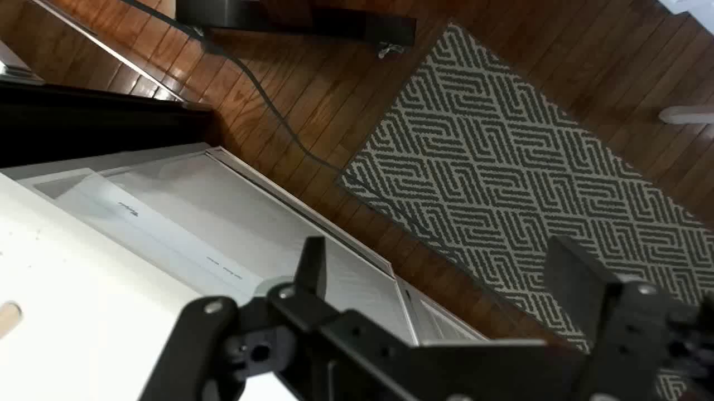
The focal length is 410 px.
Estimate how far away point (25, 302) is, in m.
0.365
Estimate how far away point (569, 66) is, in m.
1.300
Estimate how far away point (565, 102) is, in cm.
132.4
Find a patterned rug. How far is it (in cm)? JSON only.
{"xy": [482, 169], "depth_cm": 135.9}
